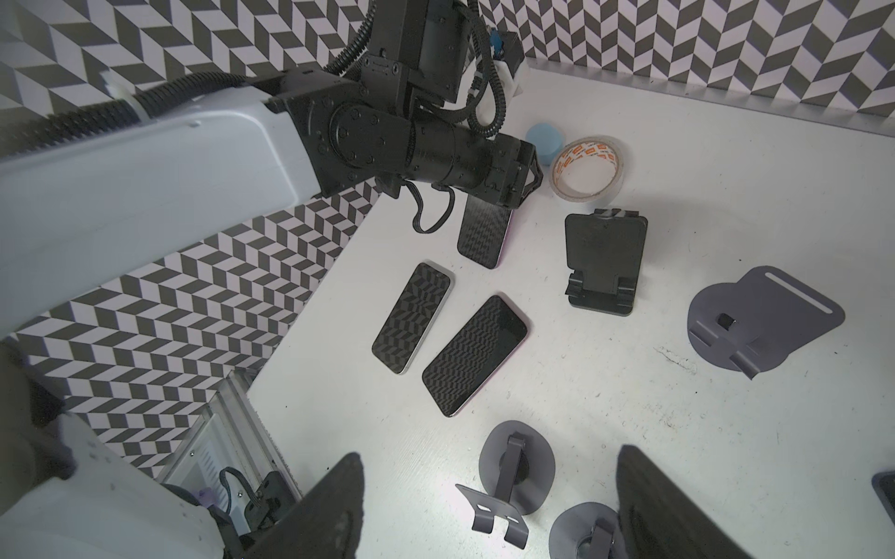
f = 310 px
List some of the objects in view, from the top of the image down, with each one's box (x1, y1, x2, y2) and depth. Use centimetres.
light blue round object: [525, 123, 564, 168]; 42.7 cm
clear tape roll: [551, 136, 624, 213]; 39.3 cm
black phone stand: [565, 208, 648, 316]; 29.4 cm
black smartphone: [372, 263, 452, 374]; 43.7 cm
gray metal phone stand: [687, 266, 845, 379]; 24.2 cm
black smartphone: [422, 295, 528, 417]; 38.9 cm
gray metal phone stand: [456, 421, 556, 549]; 31.8 cm
gray metal phone stand: [548, 502, 627, 559]; 29.7 cm

